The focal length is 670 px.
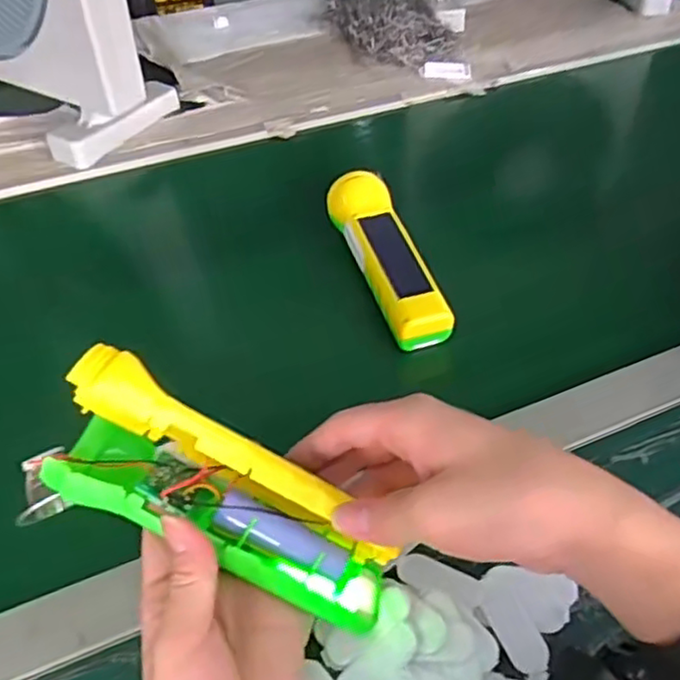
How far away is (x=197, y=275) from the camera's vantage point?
0.794m

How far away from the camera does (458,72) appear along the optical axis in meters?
0.759

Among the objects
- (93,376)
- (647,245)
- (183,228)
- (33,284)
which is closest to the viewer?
(93,376)

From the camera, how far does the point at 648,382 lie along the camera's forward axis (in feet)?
1.520

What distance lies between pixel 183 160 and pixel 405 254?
32.0 cm

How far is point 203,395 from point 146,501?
564mm

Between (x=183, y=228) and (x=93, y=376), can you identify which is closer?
(x=93, y=376)

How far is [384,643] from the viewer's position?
13.00 inches

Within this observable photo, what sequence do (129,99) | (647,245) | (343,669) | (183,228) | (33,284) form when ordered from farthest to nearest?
(647,245), (33,284), (183,228), (129,99), (343,669)

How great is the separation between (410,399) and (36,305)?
785 mm

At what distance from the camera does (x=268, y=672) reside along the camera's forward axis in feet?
0.958

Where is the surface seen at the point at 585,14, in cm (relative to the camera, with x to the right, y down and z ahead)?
(32.3, -42.9, 86.0)

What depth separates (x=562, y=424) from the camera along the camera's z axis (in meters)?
0.507

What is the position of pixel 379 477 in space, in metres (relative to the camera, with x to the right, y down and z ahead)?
(0.020, 0.070, 0.341)

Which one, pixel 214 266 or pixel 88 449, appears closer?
pixel 88 449

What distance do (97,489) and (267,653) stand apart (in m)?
0.104

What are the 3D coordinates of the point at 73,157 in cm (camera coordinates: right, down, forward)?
(-25.2, -17.4, 64.1)

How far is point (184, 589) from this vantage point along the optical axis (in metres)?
0.282

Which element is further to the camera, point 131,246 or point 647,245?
point 647,245

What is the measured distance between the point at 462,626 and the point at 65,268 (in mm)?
786

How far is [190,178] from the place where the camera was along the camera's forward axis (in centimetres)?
72.4

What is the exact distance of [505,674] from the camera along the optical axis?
333mm

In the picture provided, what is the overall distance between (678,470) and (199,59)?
2.220 feet
